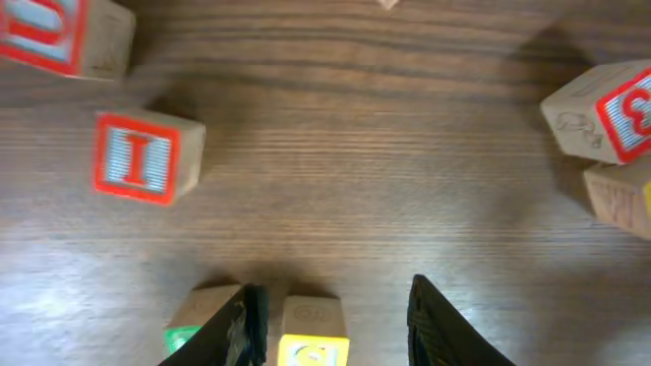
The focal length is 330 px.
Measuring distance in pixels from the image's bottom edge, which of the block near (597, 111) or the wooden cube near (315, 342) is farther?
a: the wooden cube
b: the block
b
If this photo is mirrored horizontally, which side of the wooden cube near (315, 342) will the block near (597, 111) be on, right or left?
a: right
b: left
b
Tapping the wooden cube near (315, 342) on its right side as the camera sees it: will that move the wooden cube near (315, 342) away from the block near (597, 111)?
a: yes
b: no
a
